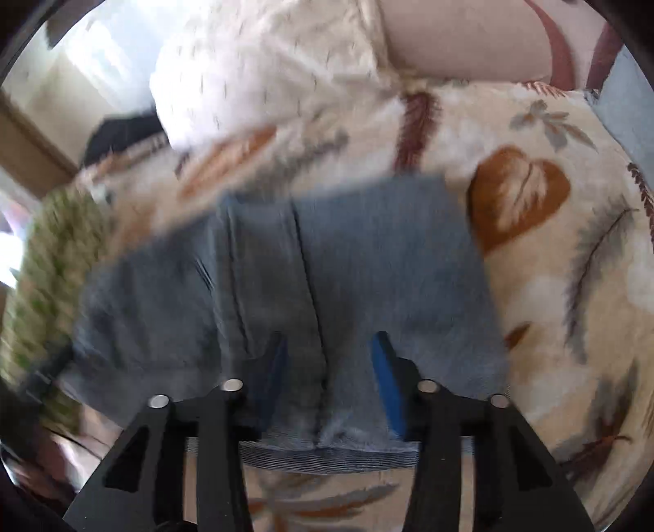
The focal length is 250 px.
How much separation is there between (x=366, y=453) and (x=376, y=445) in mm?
13

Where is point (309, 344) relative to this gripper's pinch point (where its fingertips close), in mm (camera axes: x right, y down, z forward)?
(-11, 8, 23)

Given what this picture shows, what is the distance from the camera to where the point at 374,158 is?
8.99 inches

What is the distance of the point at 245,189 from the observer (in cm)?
26.1

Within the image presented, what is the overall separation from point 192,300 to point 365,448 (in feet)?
0.552

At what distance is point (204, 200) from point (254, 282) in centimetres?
17.9

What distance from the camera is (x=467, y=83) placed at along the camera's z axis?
0.261 meters

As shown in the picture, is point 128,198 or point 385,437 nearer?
point 385,437

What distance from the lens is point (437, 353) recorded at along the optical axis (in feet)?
0.418

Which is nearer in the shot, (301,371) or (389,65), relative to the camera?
(301,371)

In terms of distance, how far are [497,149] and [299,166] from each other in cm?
21.7

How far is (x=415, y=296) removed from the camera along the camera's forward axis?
14.6cm

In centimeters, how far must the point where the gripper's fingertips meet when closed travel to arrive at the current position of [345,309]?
3.4

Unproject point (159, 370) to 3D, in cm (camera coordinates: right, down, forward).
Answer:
(-14.1, 8.3, 16.9)

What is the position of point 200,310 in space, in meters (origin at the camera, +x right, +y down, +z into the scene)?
(-0.099, 0.030, 0.183)

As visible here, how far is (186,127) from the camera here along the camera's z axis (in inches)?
12.21

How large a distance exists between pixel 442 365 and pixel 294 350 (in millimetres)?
89

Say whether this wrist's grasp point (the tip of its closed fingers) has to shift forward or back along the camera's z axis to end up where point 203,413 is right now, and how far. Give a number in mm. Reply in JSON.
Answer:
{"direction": "back", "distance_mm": 70}

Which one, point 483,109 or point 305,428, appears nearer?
point 305,428

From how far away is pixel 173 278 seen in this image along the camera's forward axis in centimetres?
19.2

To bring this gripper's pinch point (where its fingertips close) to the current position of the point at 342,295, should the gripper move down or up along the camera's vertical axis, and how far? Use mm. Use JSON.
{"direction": "up", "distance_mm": 22}

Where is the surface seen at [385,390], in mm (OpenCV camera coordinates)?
(23, 44, 85)

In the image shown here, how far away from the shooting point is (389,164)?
0.719 ft

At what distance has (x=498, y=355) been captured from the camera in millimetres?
114

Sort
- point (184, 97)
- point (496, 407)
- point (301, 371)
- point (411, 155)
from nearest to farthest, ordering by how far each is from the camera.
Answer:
point (496, 407) < point (301, 371) < point (411, 155) < point (184, 97)

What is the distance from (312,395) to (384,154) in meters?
0.222

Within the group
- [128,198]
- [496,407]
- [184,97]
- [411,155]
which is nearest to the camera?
[496,407]
